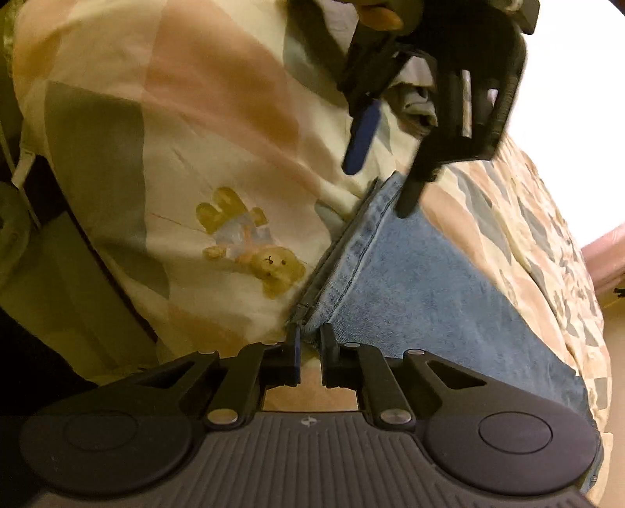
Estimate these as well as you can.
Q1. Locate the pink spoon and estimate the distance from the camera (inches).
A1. I'd need a view that shows the pink spoon, and this one doesn't.

